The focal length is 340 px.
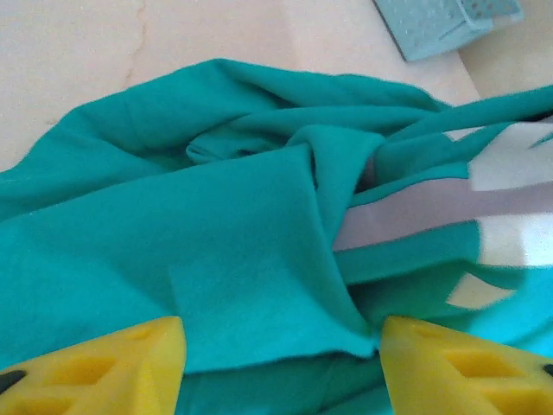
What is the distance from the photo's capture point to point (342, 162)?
9.5cm

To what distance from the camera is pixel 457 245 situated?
2.82 inches

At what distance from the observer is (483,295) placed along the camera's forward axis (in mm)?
75

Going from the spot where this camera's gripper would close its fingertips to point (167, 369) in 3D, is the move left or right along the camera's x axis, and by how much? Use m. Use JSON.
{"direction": "left", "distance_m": 0.028}

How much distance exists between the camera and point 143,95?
155 mm

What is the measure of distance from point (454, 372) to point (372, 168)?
5.6cm

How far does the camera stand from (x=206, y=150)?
15.7 cm

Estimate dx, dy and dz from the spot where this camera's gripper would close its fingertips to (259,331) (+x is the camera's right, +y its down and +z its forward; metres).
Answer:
(-0.007, 0.003, 0.009)

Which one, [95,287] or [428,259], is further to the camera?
[95,287]

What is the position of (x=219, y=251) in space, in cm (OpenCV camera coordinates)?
(-1.8, 1.4, 10.6)

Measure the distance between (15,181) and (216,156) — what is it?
8.8 cm

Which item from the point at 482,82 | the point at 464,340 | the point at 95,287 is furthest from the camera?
the point at 482,82

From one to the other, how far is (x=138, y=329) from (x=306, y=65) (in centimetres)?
30.7

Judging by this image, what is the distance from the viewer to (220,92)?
155mm

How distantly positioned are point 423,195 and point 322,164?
2.9cm

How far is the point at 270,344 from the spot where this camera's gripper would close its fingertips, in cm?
1.2

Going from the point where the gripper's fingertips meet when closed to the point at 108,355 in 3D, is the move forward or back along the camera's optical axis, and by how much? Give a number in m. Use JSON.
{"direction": "back", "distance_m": 0.022}

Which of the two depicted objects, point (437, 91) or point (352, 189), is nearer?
point (352, 189)

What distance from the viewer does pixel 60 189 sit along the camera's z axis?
150 millimetres

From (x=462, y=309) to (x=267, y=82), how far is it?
11.5cm

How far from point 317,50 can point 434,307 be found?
12.69 inches

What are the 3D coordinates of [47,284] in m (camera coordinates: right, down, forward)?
(-0.082, 0.028, 0.120)

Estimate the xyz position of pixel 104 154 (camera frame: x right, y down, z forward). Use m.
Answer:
(-0.082, -0.025, 0.161)

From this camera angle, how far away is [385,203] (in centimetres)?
8.7

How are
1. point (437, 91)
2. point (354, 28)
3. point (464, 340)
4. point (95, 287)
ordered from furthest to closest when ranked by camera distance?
1. point (437, 91)
2. point (354, 28)
3. point (95, 287)
4. point (464, 340)

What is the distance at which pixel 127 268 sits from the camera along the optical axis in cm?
11.4

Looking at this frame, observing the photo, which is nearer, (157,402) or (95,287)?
(157,402)
